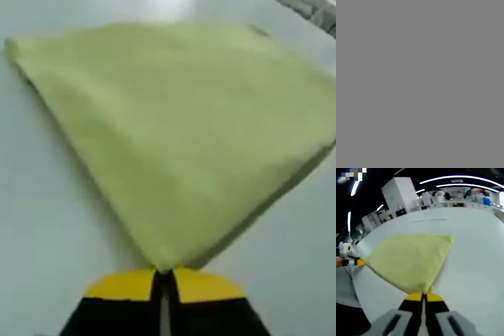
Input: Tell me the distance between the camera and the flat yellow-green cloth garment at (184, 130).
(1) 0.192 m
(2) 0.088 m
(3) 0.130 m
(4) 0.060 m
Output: (1)
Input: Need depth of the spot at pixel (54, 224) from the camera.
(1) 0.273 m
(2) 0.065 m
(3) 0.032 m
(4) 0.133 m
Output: (4)
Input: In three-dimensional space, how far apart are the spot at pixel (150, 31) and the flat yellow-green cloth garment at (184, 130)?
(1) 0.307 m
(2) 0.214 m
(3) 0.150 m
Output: (3)
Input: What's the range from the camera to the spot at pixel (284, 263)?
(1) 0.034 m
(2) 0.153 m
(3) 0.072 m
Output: (2)
